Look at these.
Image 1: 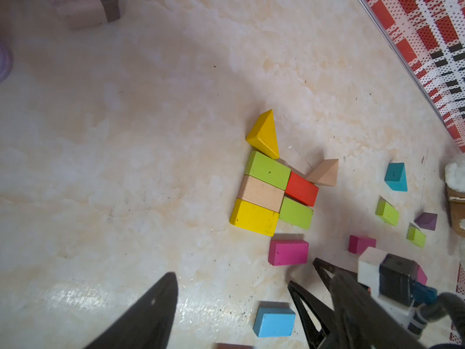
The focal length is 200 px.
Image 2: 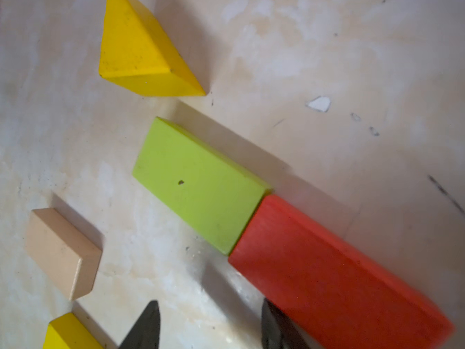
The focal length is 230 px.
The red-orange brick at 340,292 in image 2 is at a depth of 73 mm.
